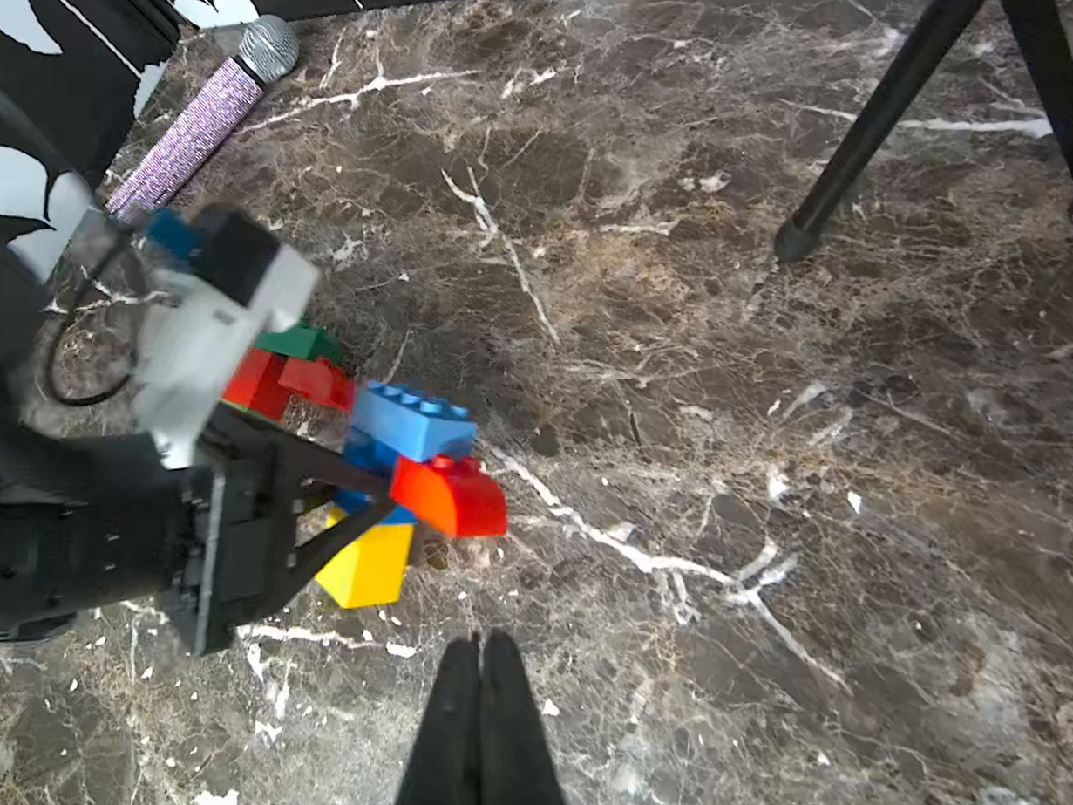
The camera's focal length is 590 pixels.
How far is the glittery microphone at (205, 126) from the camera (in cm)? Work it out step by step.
Real span ≈ 22.5 cm
Opposite edges: (134, 216), (287, 24)
Apparent span = √((287 − 134)² + (216 − 24)²) = 246 px
Distance from the camera = focal length × real span / apparent span = 590 × 22.5 / 246 = 54.0 cm
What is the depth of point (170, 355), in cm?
21.7
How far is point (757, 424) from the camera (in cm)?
28.8
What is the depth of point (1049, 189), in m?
0.275
